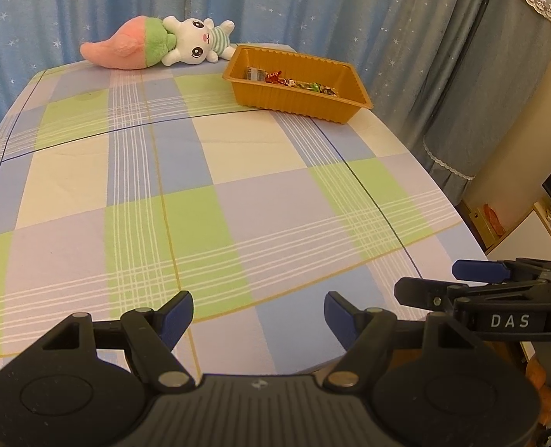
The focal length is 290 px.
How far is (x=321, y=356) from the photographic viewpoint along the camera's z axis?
0.27 meters

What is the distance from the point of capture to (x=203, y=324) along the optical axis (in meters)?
0.27

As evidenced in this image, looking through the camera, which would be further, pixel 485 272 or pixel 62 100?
pixel 62 100

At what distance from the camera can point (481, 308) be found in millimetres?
125

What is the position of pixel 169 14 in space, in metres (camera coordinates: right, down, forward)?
(-0.288, -0.593, 0.622)

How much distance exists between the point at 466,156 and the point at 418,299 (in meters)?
1.40

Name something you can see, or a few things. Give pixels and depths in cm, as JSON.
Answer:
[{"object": "tray", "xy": [320, 107], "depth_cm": 50.3}]

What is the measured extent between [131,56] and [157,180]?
0.38 m

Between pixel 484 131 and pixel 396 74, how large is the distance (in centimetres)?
51.3

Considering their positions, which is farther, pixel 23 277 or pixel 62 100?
pixel 62 100

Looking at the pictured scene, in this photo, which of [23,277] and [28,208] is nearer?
[23,277]

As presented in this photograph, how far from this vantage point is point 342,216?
393 mm

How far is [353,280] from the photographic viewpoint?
333mm

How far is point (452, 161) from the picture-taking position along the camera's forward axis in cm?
126.5

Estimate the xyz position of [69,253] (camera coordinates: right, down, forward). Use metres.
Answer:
(-0.244, 0.035, 0.281)

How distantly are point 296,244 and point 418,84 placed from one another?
1.29m

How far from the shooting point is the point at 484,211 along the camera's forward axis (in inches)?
53.04

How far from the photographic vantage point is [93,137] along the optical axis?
407mm
